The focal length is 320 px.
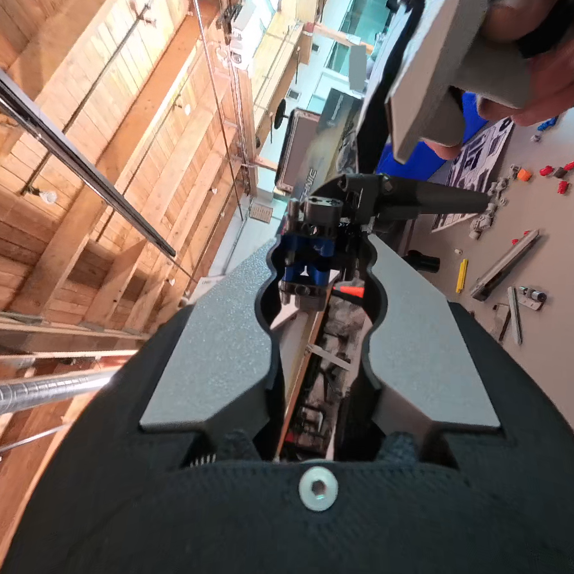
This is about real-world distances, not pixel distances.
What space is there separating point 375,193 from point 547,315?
197 millimetres

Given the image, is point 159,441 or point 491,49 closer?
point 159,441

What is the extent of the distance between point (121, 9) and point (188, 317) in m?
4.442

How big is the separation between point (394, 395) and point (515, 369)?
0.030 meters

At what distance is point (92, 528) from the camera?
0.053m

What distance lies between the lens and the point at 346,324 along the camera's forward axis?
450.7cm

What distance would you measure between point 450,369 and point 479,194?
95mm

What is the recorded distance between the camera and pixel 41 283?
11.350 feet

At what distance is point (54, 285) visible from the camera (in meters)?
3.465

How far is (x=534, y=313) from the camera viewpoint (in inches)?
9.19

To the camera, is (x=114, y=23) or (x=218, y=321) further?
(x=114, y=23)

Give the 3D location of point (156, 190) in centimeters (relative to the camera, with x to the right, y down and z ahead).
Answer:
(-195.2, -149.6, 501.9)

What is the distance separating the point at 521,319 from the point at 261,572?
285 millimetres

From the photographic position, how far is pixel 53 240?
3535 millimetres

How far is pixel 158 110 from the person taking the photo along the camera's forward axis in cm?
389.9

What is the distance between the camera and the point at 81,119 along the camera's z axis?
3.283 meters

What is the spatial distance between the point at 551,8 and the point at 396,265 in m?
0.129

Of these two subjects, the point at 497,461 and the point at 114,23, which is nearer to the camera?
the point at 497,461

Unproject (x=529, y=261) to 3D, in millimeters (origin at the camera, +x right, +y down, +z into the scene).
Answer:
(217, -22, 256)

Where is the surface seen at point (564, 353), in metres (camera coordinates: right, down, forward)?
(0.191, 0.046, 0.198)

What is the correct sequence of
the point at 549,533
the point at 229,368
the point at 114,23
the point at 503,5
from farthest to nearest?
the point at 114,23 → the point at 503,5 → the point at 229,368 → the point at 549,533

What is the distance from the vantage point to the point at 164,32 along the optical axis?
3.885 metres

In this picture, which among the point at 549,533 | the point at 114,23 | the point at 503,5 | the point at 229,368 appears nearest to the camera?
the point at 549,533
